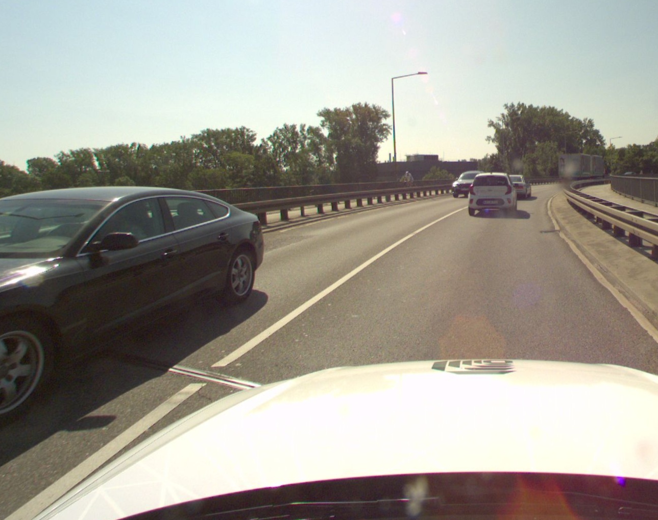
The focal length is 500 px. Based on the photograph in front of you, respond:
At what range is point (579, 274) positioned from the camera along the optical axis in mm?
6404

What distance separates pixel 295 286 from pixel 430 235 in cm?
526

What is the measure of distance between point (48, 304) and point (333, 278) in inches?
143

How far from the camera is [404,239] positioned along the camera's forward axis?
10.9m

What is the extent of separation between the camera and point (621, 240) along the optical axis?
8185mm

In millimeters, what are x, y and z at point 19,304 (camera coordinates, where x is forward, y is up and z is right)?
(4150, -247, -2000)

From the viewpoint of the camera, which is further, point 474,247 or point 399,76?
point 399,76

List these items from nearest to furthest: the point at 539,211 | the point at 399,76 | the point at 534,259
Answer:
1. the point at 534,259
2. the point at 539,211
3. the point at 399,76

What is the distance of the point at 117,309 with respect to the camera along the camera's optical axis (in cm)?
469

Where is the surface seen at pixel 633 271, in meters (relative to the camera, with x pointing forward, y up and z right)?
(5.99, -0.25, 4.03)

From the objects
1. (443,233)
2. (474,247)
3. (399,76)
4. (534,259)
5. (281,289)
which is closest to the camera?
(281,289)

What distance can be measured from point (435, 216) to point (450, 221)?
2.27 m

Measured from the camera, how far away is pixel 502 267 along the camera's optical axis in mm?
7208

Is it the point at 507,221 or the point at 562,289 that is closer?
the point at 562,289

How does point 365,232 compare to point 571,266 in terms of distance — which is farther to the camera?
point 365,232

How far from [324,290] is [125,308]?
7.64ft

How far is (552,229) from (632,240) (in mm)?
3936

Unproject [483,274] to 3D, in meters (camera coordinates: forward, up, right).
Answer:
(6.82, -0.25, 2.16)

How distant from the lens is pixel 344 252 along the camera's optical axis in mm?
9588

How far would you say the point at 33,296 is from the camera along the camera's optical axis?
4.16m

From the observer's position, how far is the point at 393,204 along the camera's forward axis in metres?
23.4

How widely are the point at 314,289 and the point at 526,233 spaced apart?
6.39 meters

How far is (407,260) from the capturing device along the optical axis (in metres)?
8.24
